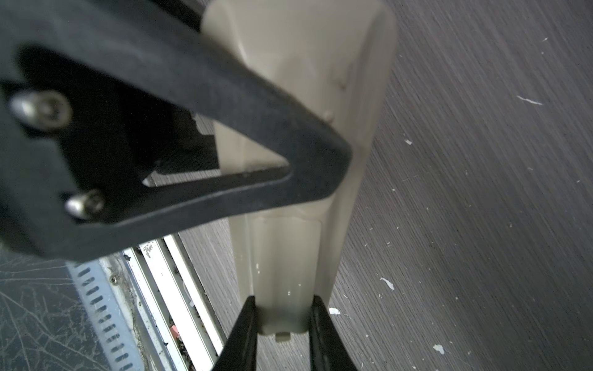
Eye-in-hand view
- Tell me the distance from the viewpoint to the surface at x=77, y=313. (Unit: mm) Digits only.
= 236
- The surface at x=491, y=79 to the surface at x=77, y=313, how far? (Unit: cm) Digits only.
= 49.5
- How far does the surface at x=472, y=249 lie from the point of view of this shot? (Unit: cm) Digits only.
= 20.3
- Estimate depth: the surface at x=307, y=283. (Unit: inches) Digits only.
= 3.1
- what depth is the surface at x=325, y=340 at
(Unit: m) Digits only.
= 0.066
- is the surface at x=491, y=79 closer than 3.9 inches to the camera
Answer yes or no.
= No.
